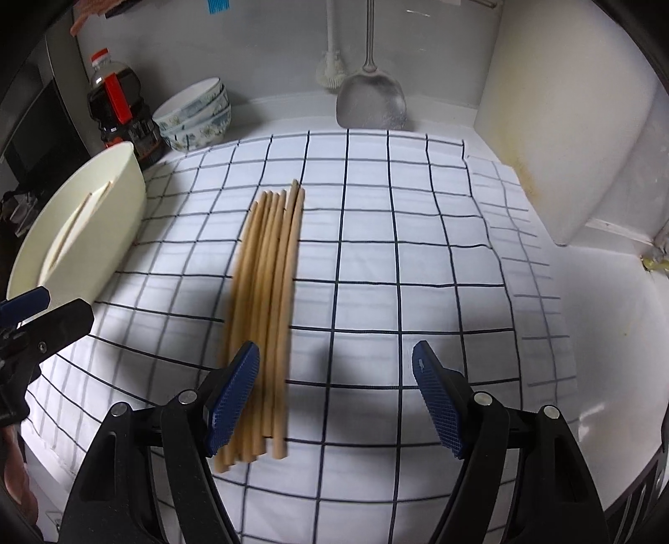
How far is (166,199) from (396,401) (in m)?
0.332

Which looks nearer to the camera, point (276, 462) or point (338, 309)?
point (276, 462)

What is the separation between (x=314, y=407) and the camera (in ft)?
0.492

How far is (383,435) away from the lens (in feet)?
0.456

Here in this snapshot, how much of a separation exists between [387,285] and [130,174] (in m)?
0.292

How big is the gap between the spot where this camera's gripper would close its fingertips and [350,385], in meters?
0.040

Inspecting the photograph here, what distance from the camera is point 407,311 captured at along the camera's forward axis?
0.181 m

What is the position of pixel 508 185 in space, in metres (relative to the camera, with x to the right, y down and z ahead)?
(0.206, -0.120, 0.241)

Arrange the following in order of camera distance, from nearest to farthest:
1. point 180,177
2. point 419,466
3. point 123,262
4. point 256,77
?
1. point 419,466
2. point 123,262
3. point 180,177
4. point 256,77

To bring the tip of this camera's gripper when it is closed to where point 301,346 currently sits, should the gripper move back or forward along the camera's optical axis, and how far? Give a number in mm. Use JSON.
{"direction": "forward", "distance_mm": 42}

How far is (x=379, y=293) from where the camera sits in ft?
0.622

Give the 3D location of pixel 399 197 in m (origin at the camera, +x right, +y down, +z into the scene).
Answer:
(0.063, -0.088, 0.241)

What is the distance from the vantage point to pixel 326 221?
227 mm

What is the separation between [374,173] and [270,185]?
4.43 inches

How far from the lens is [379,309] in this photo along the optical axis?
0.183 meters

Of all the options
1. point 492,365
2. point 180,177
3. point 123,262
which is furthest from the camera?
point 180,177

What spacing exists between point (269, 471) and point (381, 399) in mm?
87

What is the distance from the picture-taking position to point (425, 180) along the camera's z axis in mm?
251

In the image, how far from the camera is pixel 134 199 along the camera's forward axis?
21.3 cm

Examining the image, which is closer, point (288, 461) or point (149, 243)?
point (288, 461)

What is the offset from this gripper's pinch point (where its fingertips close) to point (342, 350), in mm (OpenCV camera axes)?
(3, 7, 40)

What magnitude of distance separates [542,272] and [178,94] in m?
0.544

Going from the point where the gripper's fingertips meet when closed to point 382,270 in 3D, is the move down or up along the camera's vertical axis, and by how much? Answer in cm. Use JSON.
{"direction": "up", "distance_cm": 4.8}

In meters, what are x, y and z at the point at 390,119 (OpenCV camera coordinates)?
(0.070, -0.215, 0.278)

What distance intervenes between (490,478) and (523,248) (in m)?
0.242

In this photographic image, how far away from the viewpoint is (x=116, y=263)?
20.1 centimetres

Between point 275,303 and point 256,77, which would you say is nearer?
point 275,303
